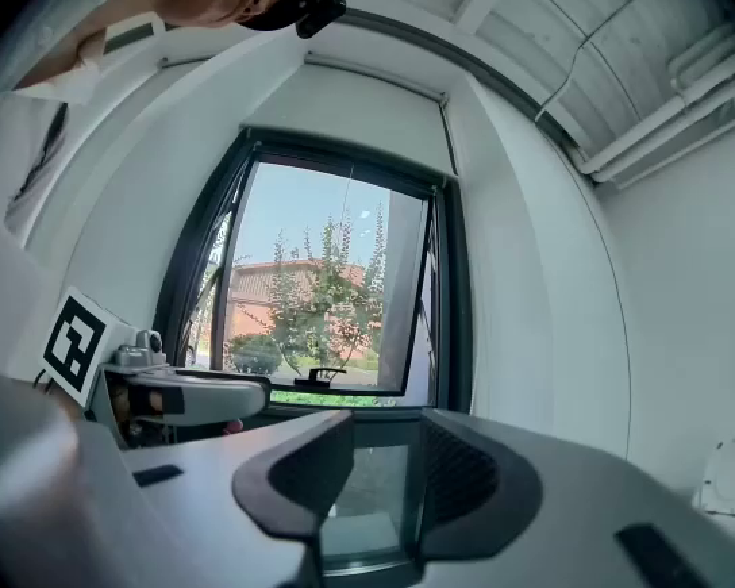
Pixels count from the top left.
Between the surface at (334, 330) and the surface at (204, 218), which is further from where the shot was taken?
Answer:
The surface at (334, 330).
I'm checking: the surface at (245, 230) further than 50 centimetres from the camera?
Answer:
Yes.
Give the depth of the surface at (288, 166) relative to the camera. Round it.
Answer:
67 centimetres.
Checking: how far is the surface at (399, 196) from my camera right now? Round it.
Answer:
75 centimetres.
